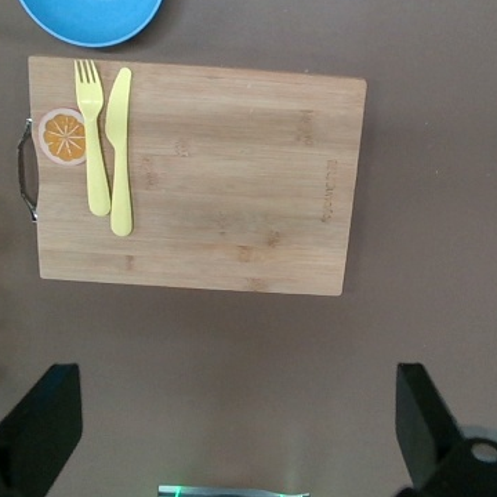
how far ahead of the gripper tips is the orange at (62, 126) along its axis
[1] 1189 mm
[2] 662 mm
[3] 368 mm
[4] 205 mm
3
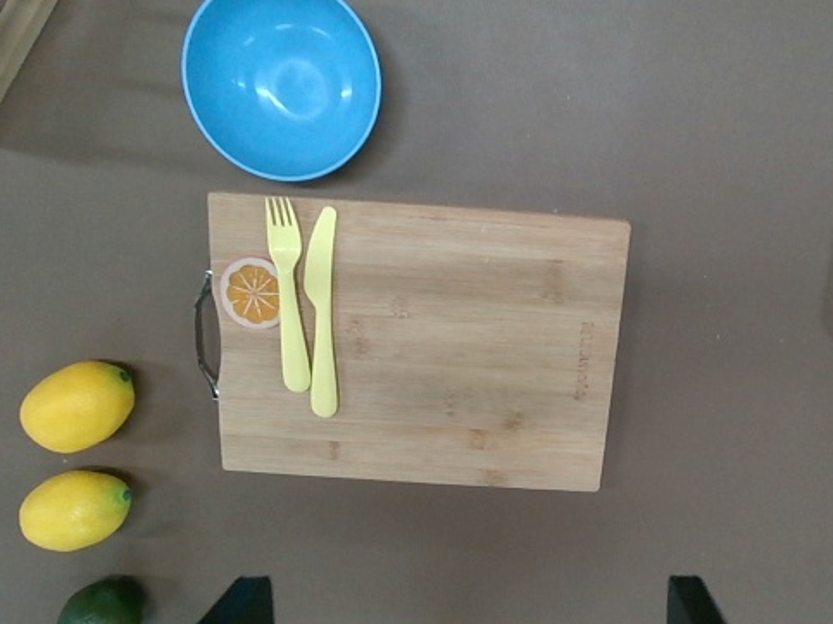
how far ahead of the gripper tips is the orange at (250, 280) along its axis
[1] 368 mm
[2] 120 mm
[3] 210 mm
[4] 646 mm
1
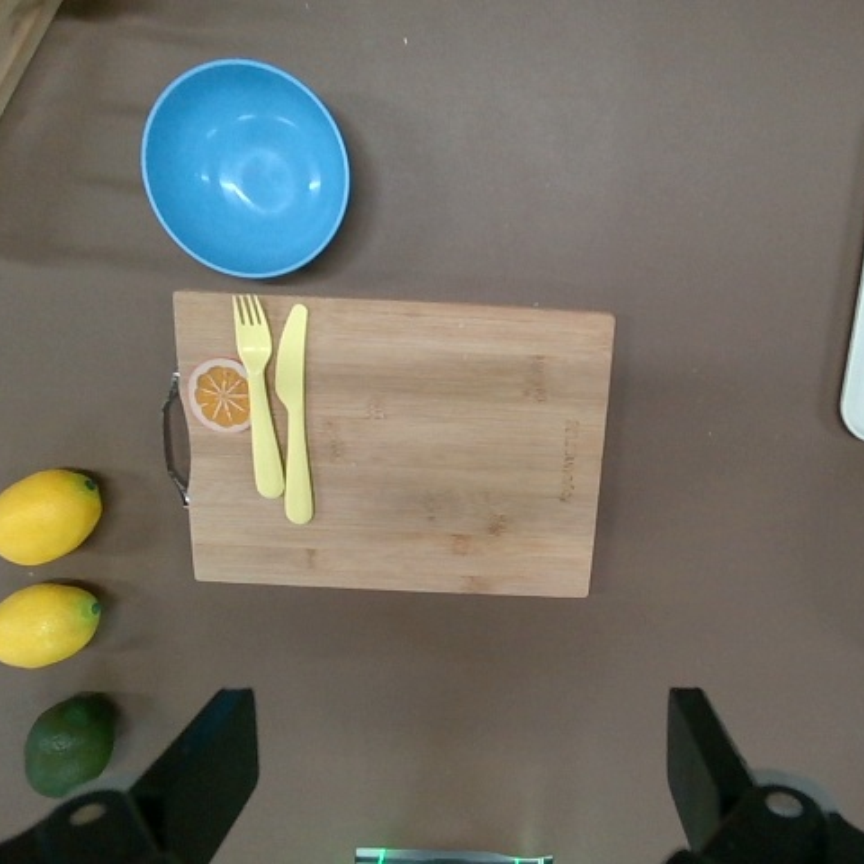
how far ahead of the gripper tips is the orange at (220, 400) along its axis
[1] 78 mm
[2] 171 mm
[3] 372 mm
3
